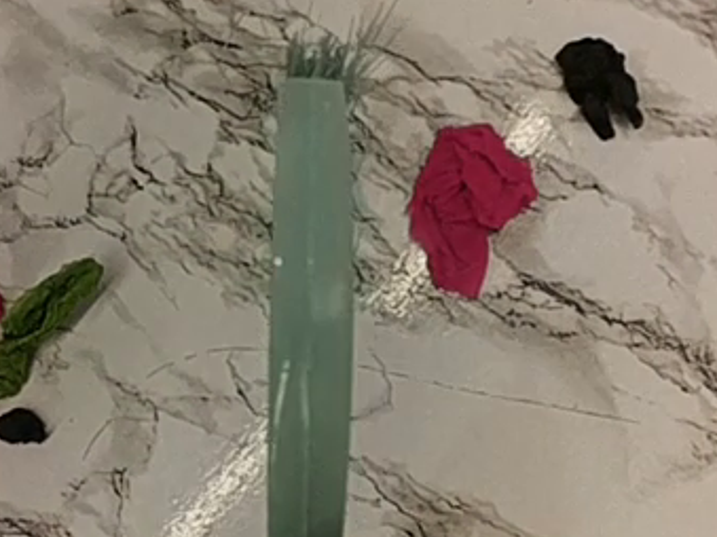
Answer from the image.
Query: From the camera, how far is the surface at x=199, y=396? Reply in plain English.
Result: The camera is 301 mm from the surface at x=199, y=396.
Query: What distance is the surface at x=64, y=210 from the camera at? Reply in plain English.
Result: It's 309 mm away.
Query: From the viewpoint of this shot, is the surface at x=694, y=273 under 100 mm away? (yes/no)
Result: No.
